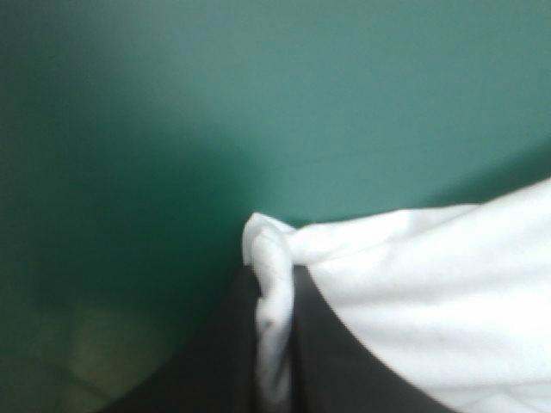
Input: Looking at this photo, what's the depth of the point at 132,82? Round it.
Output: Its depth is about 5 in.
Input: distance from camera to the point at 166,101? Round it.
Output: I'd say 5 in.
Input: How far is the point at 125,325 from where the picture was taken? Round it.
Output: Around 5 in.
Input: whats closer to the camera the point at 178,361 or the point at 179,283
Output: The point at 178,361, it seems.
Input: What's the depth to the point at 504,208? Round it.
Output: Maybe 5 in.
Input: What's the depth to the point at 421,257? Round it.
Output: The camera is 5 in from the point at 421,257.
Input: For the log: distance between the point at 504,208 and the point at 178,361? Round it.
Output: About 4 in.
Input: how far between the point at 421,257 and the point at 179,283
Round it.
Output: My estimate is 3 in.
